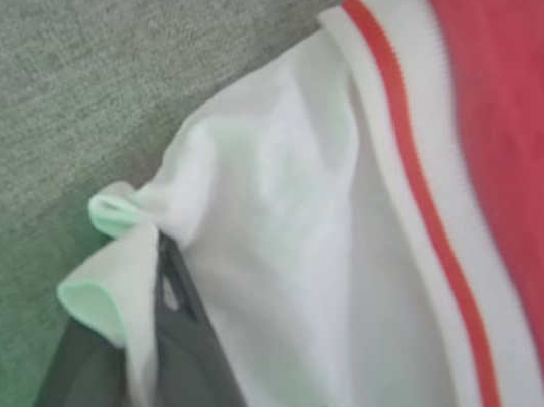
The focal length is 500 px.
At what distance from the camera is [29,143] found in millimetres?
90

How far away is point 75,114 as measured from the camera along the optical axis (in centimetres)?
9.5

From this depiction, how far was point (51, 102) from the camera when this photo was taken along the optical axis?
0.093 meters

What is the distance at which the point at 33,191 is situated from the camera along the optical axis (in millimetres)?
90

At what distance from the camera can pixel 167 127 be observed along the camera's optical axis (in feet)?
0.348

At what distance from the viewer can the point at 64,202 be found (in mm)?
93

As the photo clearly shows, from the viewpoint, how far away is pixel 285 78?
0.108 meters

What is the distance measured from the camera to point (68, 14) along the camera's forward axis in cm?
9.5

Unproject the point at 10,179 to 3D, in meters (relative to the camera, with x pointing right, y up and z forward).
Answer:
(-0.049, 0.004, 0.087)

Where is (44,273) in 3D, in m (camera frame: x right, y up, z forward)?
(-0.043, -0.014, 0.090)

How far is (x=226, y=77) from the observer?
0.114 meters
